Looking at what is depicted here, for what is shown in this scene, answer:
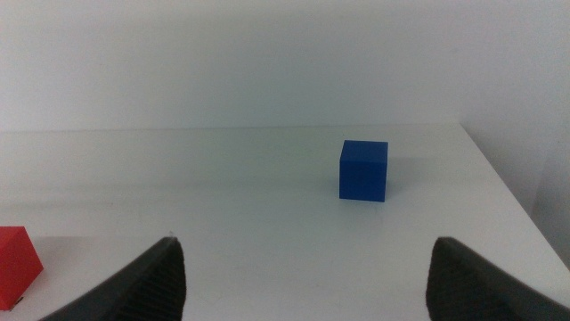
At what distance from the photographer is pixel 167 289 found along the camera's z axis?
0.337 ft

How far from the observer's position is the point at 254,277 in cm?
35.5

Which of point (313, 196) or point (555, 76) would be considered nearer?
point (313, 196)

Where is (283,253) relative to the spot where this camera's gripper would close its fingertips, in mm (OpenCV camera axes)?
(-8, 57, 264)

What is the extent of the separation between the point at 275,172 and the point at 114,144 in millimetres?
270

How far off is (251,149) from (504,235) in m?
0.336

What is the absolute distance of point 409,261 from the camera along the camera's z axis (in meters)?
0.366

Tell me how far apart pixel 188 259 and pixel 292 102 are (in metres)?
0.332

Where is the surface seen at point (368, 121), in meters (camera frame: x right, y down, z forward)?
(0.132, -0.060, 0.642)

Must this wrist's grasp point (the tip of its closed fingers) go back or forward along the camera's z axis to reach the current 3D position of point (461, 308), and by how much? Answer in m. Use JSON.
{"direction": "back", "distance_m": 0.020}

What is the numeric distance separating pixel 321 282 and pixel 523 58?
1.499 feet

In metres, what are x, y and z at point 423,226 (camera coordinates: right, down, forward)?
(0.140, 0.067, 0.410)

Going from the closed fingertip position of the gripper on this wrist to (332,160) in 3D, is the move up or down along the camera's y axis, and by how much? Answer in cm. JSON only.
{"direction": "up", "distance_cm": 3.1}

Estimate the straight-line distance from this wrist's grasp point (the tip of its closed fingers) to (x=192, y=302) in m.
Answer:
0.245

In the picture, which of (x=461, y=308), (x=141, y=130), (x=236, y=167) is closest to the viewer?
(x=461, y=308)

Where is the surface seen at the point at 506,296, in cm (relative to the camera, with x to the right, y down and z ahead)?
(4.5, 2.8, 8.3)

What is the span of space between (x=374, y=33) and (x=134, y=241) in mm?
420

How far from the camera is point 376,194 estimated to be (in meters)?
0.446

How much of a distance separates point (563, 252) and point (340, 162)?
1.339 feet

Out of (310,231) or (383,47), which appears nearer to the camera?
(310,231)

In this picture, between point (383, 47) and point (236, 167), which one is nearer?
point (236, 167)

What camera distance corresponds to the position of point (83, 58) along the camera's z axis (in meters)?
0.625

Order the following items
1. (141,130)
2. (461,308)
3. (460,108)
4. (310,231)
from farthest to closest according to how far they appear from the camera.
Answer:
1. (141,130)
2. (460,108)
3. (310,231)
4. (461,308)

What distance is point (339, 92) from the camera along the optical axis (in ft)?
2.042

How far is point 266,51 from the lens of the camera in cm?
60.1

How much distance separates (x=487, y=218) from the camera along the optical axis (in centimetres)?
41.7

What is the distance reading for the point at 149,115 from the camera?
26.14 inches
